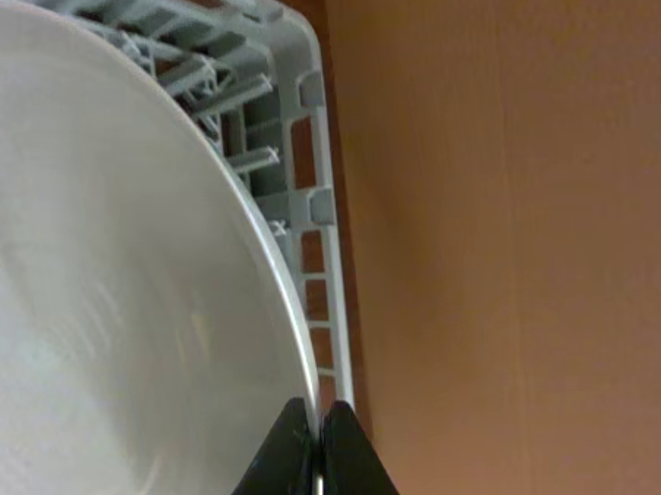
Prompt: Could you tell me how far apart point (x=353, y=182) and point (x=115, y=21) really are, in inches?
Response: 10.2 inches

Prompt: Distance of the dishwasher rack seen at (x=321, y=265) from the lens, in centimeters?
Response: 40.5 centimeters

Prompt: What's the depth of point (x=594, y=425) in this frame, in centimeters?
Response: 39.2 centimeters

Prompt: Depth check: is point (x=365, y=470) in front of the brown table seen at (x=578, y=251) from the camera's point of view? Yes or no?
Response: yes

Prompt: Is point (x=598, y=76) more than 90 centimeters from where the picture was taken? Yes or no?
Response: no

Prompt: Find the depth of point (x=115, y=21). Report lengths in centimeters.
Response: 27.8 centimeters

